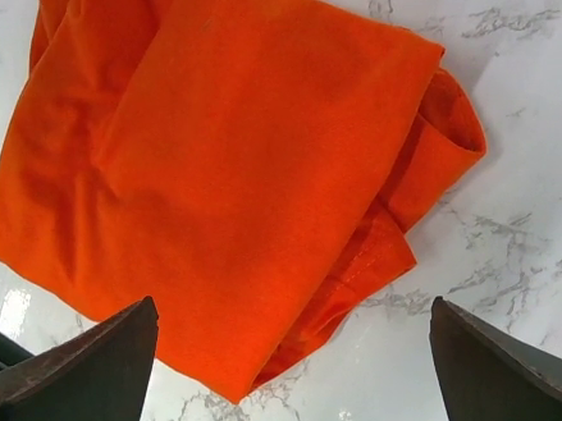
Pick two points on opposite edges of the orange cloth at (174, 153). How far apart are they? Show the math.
True span ≈ 20.5 cm
Edges: (24, 89), (411, 255)
Span in the image = sqrt((411 - 24)^2 + (255 - 89)^2) = 421 px
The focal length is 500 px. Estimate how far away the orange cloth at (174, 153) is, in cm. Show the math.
Depth = focal length * true span / span in the image = 500 * 20.5 / 421 = 24.3 cm
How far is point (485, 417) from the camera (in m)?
0.107
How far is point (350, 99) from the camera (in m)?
0.209
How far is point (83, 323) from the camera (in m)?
0.314
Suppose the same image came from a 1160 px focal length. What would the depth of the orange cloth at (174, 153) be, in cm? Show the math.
Depth = focal length * true span / span in the image = 1160 * 20.5 / 421 = 56.5 cm
